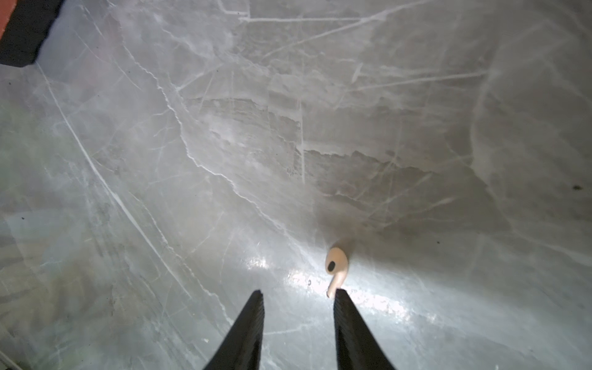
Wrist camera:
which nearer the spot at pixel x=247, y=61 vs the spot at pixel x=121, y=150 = spot at pixel x=247, y=61
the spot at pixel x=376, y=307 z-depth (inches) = 5
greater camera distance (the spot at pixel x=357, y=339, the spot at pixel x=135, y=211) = spot at pixel x=135, y=211
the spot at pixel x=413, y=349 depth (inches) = 5
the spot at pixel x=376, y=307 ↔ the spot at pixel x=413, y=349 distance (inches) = 1
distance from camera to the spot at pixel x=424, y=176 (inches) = 5
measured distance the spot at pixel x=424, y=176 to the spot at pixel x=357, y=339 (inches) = 4
